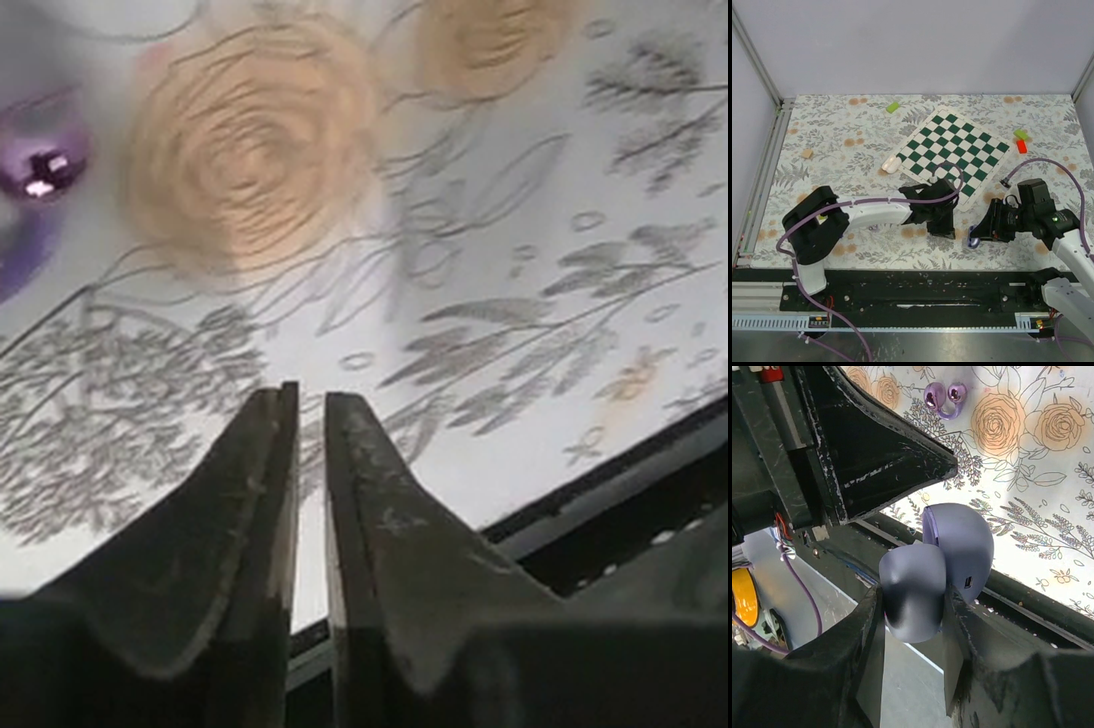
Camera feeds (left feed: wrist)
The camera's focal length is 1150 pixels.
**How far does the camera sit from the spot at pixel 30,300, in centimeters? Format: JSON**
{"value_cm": 15.2}

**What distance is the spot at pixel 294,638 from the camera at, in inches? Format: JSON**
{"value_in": 9.2}

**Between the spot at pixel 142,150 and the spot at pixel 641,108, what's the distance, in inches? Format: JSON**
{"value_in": 3.5}

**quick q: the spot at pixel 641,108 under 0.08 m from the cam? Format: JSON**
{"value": false}

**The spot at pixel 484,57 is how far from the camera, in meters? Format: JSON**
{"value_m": 0.167}

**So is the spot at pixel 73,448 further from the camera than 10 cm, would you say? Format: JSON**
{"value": true}

